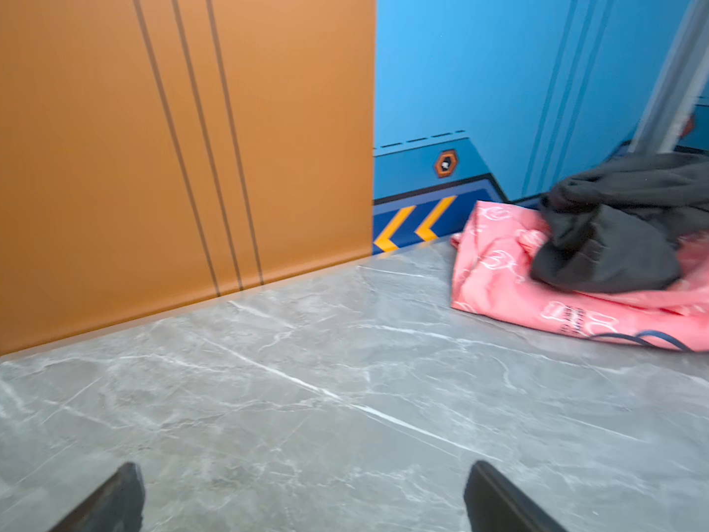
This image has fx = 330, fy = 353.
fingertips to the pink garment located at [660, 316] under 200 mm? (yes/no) No.
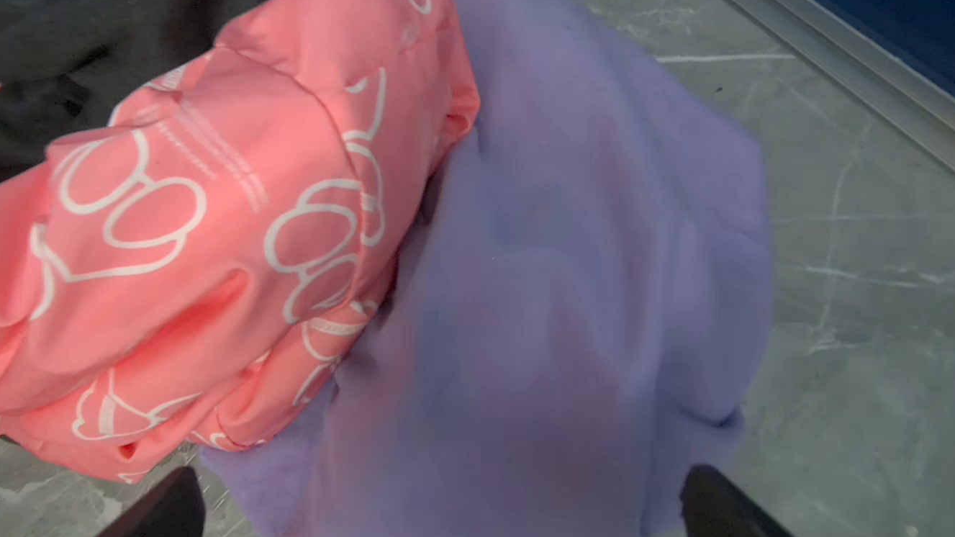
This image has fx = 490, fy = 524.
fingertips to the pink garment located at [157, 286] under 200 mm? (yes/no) Yes.
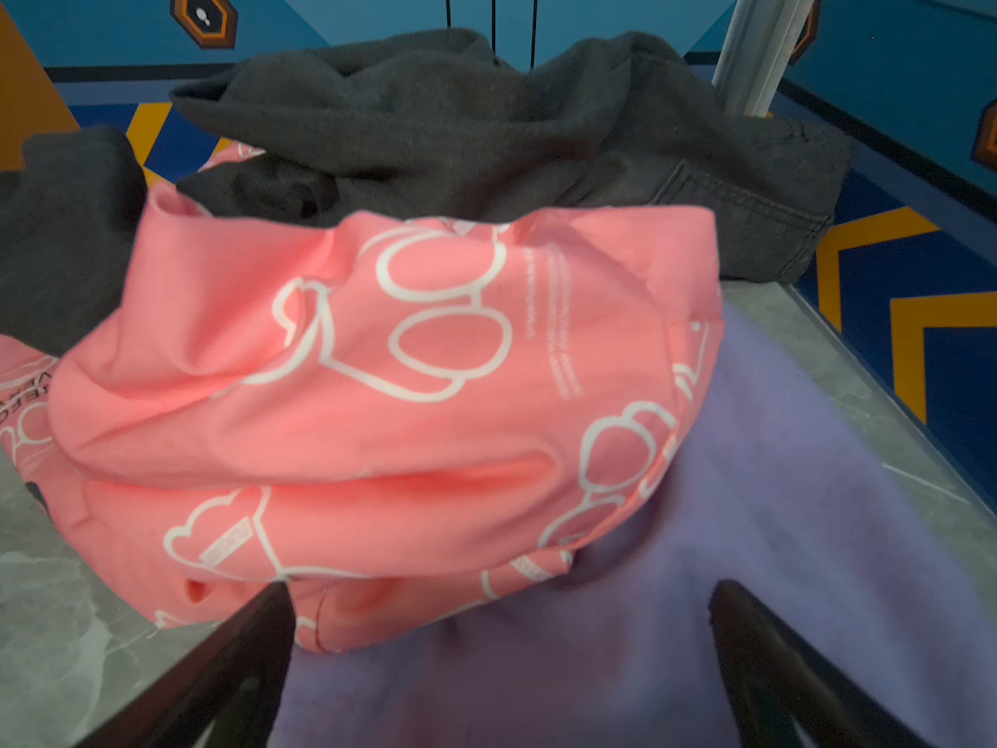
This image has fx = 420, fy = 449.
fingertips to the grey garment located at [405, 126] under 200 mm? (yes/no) Yes.
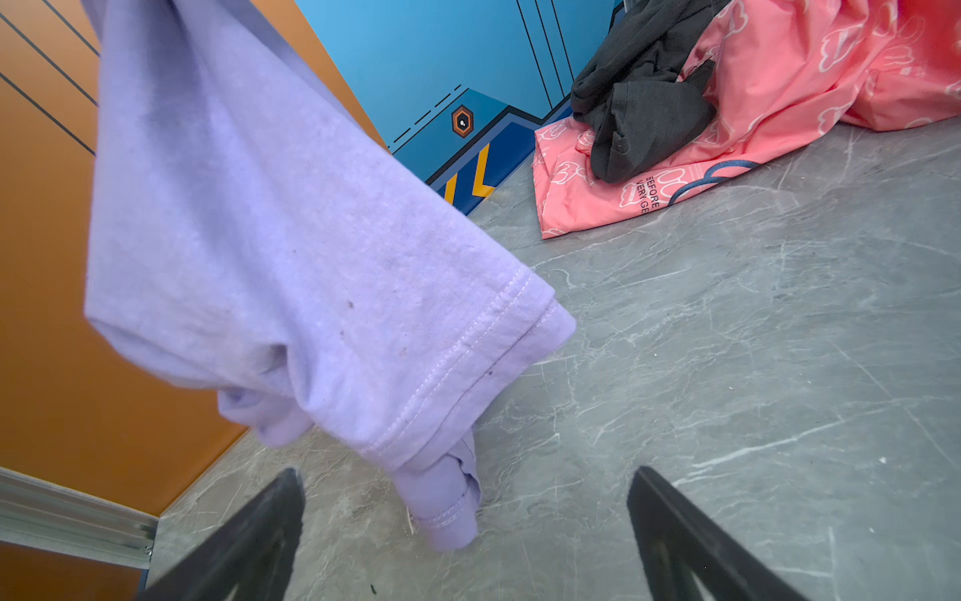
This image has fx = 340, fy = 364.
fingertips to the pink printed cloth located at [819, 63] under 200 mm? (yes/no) No.
